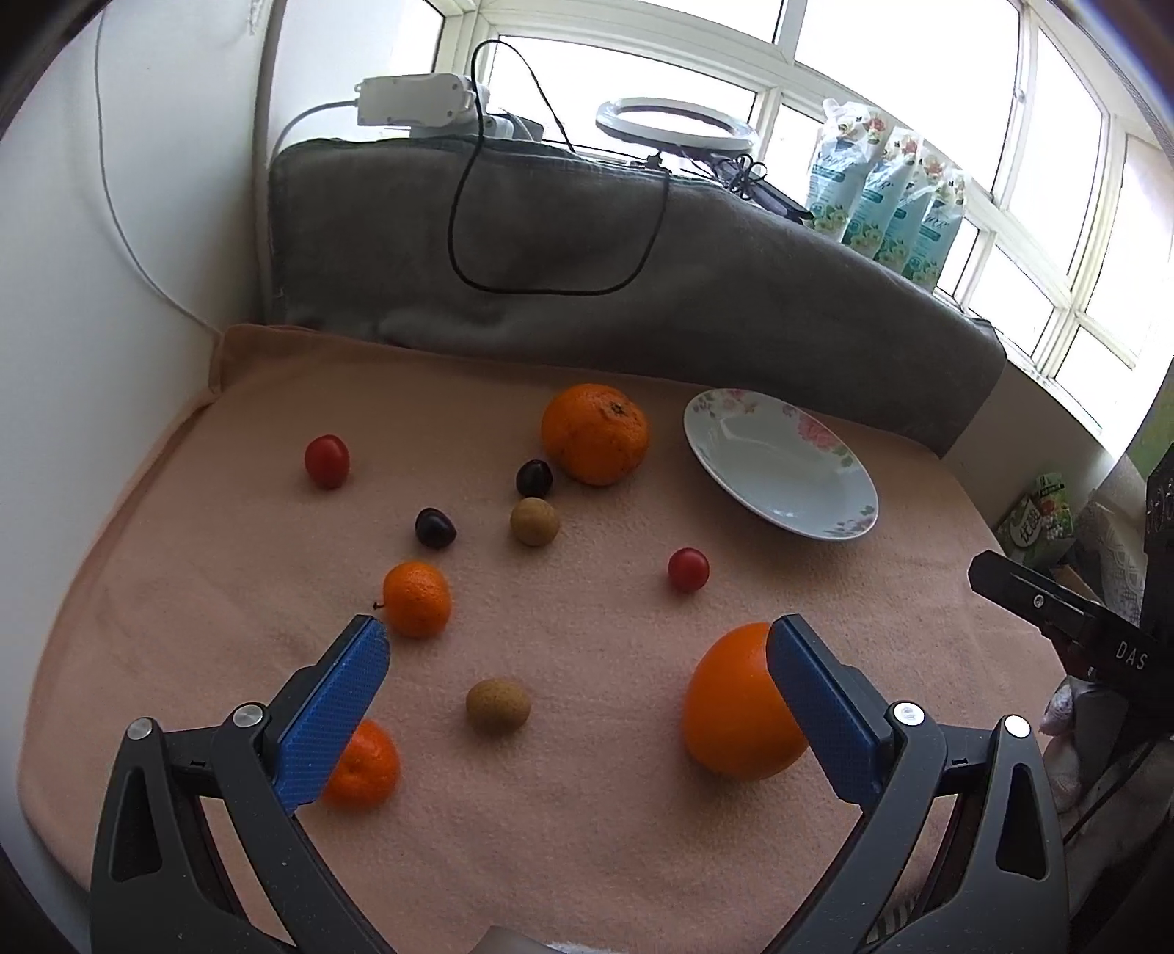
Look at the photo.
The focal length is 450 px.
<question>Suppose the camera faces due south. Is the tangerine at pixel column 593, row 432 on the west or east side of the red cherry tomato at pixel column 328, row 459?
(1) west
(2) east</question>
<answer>1</answer>
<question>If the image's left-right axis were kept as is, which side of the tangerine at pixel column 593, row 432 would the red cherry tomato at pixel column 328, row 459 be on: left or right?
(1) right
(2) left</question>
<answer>2</answer>
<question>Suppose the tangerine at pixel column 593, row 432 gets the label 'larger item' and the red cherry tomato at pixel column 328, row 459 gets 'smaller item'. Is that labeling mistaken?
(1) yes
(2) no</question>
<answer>2</answer>
